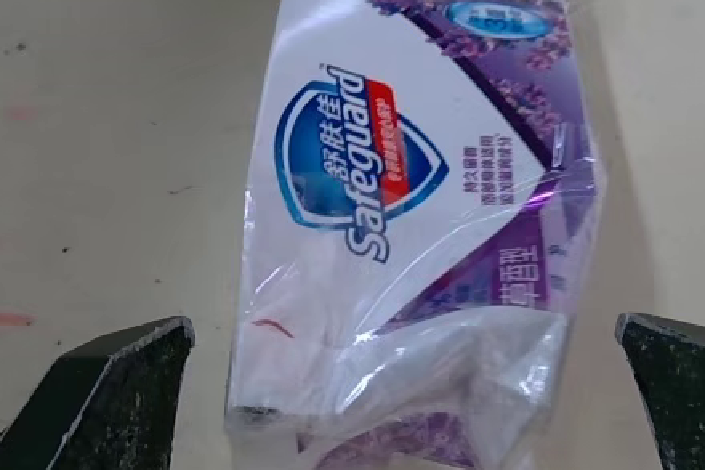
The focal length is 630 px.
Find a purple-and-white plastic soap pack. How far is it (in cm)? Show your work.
Position in the image: (427, 180)
Opposite edges: (247, 187), (596, 221)
Span in the image = √((596 - 247)² + (221 - 187)²) = 351 px
True span ≈ 6.0 cm
Depth = focal length × true span / span in the image = 630 × 6.0 / 351 = 10.8 cm
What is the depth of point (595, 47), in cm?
17.5
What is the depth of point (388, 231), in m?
0.104
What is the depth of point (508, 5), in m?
0.128
